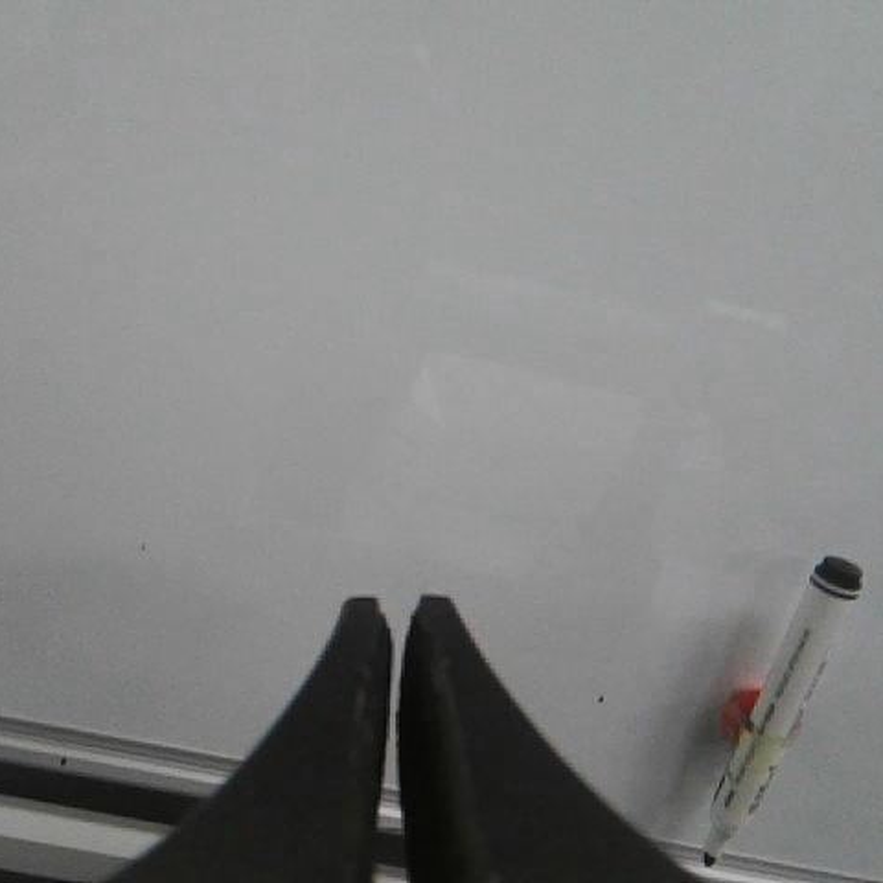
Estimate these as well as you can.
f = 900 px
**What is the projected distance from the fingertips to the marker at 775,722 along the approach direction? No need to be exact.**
16 centimeters in the pointing direction.

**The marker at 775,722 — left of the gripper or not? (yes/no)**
No.

